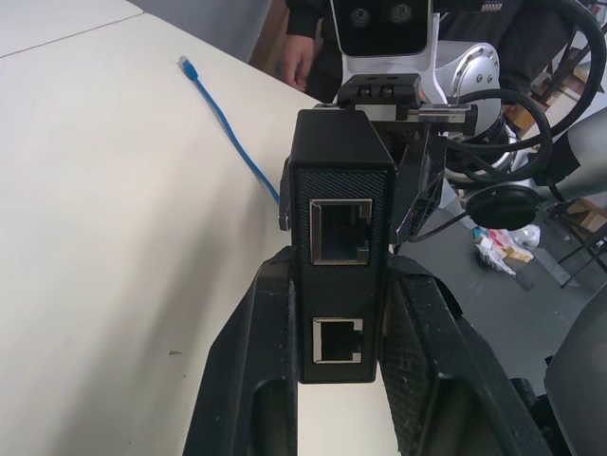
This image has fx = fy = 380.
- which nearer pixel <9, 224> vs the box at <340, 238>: The box at <340, 238>
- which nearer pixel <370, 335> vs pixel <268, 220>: Pixel <370, 335>
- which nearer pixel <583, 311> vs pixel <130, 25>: Pixel <583, 311>
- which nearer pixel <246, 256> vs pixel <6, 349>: Pixel <6, 349>
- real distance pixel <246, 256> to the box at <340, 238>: 19.8 cm
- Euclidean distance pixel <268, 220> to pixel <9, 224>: 17.2 cm
